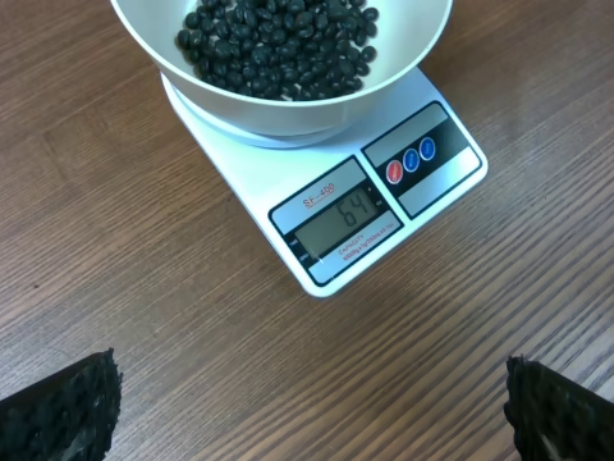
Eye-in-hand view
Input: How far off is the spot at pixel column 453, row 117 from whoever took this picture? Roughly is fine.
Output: 0.28 m from the camera.
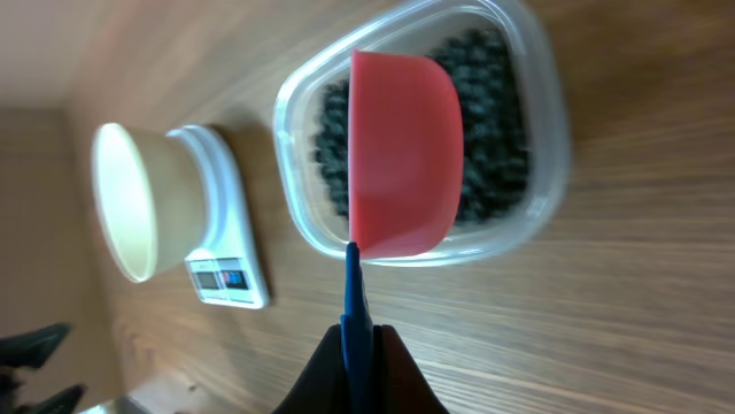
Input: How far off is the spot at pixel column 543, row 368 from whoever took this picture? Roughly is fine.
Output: 0.23 m from the camera.
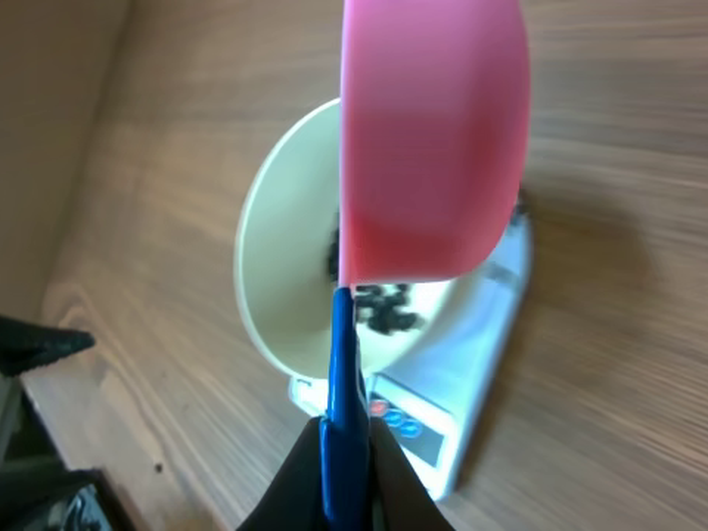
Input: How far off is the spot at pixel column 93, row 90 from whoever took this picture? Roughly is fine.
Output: 0.84 m from the camera.
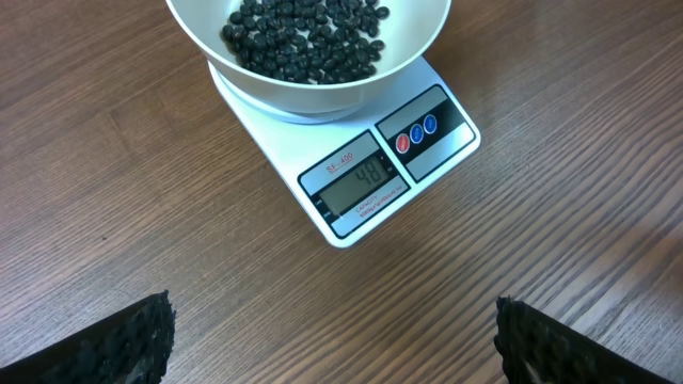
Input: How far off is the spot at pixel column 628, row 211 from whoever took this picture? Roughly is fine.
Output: 0.30 m from the camera.
